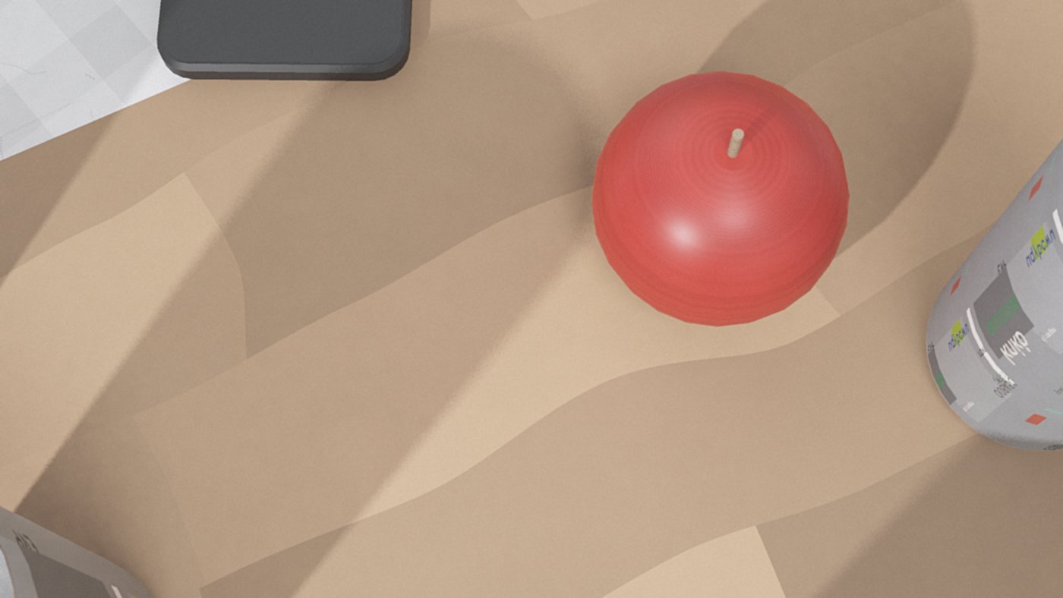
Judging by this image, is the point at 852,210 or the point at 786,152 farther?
the point at 852,210

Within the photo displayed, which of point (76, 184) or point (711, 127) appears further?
point (76, 184)

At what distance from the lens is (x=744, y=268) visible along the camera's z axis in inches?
13.45

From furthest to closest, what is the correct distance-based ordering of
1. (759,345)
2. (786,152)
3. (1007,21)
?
(1007,21) → (759,345) → (786,152)

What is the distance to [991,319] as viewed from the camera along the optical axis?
12.94 inches

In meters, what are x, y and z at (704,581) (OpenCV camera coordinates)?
(0.042, 0.070, 0.367)

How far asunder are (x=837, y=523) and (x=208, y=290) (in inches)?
6.78

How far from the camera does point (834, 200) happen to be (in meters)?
0.348

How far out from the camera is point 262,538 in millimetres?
372

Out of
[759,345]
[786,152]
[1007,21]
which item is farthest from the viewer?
[1007,21]

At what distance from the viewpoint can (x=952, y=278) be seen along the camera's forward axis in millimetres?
369

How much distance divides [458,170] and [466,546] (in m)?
0.101

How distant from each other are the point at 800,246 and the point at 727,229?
0.019m

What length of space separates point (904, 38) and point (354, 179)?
0.156 meters

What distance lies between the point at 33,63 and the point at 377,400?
0.453 ft

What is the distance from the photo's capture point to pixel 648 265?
13.74 inches

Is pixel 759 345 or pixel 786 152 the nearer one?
pixel 786 152

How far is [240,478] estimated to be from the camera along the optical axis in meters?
0.376

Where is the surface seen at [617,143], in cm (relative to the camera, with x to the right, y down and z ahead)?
(2.1, -3.7, 35.5)

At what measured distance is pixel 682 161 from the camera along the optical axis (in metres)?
0.341

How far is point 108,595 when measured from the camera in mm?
314

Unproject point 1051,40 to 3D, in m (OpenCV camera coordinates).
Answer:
(0.143, -0.071, 0.411)

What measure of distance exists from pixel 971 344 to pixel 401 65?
0.552 feet
